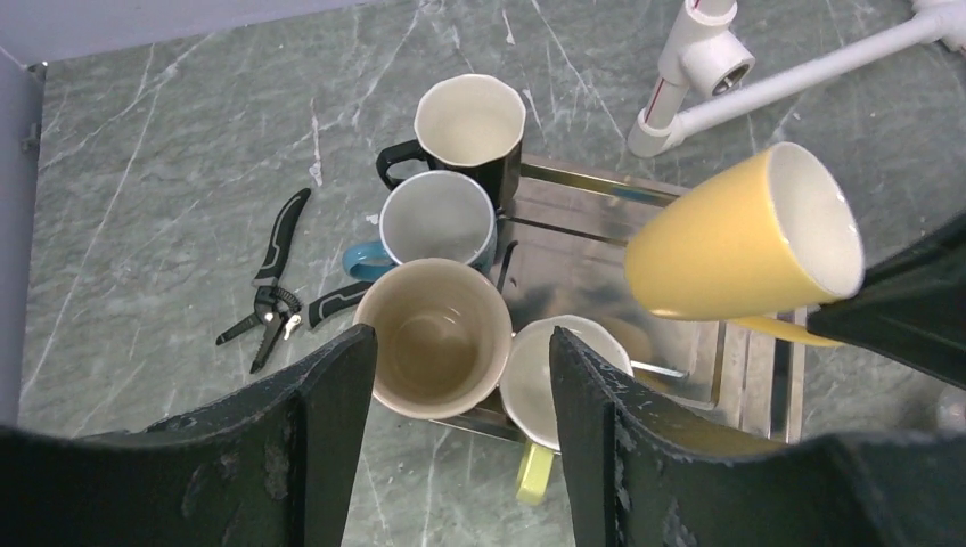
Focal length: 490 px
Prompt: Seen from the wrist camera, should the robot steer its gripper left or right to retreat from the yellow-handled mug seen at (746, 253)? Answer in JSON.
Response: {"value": "left"}

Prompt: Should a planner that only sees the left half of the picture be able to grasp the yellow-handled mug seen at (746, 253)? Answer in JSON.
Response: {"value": "no"}

